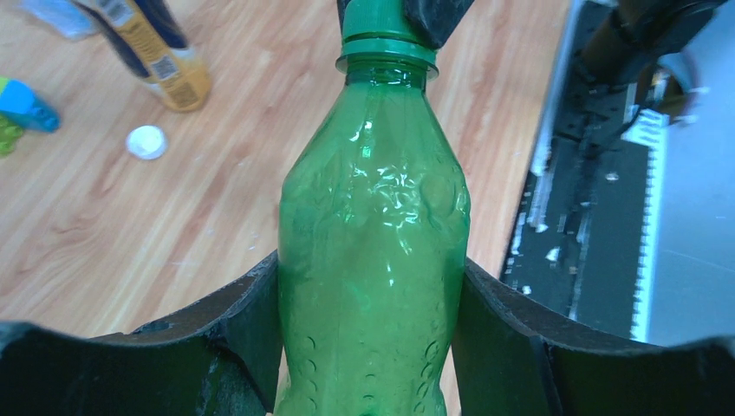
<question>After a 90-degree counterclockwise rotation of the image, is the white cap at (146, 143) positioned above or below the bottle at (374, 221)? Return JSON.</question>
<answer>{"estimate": "below"}</answer>
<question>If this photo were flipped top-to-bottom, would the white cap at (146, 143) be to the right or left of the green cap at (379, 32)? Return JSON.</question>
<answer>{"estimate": "left"}</answer>
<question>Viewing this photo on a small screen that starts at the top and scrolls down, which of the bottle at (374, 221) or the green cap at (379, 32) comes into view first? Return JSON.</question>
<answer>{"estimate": "the green cap"}</answer>
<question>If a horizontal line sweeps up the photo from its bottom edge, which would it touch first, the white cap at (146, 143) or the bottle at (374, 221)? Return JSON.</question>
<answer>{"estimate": "the bottle"}</answer>
